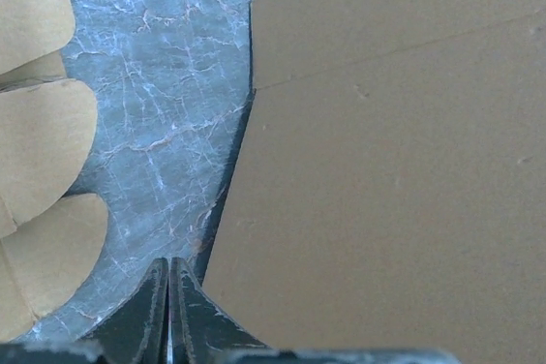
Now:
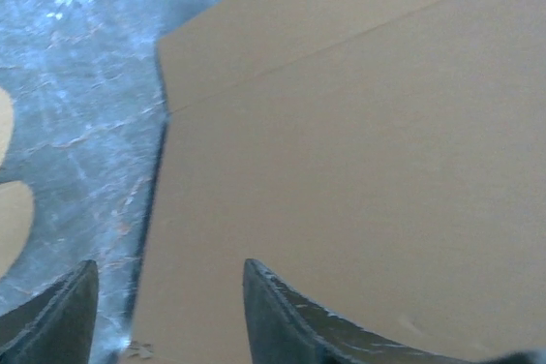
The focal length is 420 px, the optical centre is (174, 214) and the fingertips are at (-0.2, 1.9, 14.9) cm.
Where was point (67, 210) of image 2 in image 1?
[141, 224]
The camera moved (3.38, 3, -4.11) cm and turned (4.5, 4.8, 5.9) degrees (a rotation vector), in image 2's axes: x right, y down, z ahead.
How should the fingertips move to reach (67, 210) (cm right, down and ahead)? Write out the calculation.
Same point in image 1: (141, 224)
Lens distortion: small
With the camera's turn undone = (141, 224) rotated by (-4.5, -4.8, -5.9) degrees = (108, 263)
Parallax in y = 263 - 210 = 53 px
Pixels from centre = 263 - 214 = 49 px
Depth = (focal length * move down - pixels from centre * move ahead) / parallax = (420 * 3 - 49 * (-4.11)) / 53 = (1260 - (-201.39)) / 53 = 1461.39 / 53 = 27.6 cm
Right of the camera = (x - centre x) * depth / focal length = (67 - 174) * 27.6 / 420 = -7.0 cm
Down from the camera = (y - centre y) * depth / focal length = (210 - 214) * 27.6 / 420 = -0.3 cm
From the fingertips = (right, down, depth) - fingertips = (-7.0, -0.3, 27.6) - (-0.2, 1.9, 14.9) = (-6.8, -2.2, 12.7) cm
Between the fingers? no
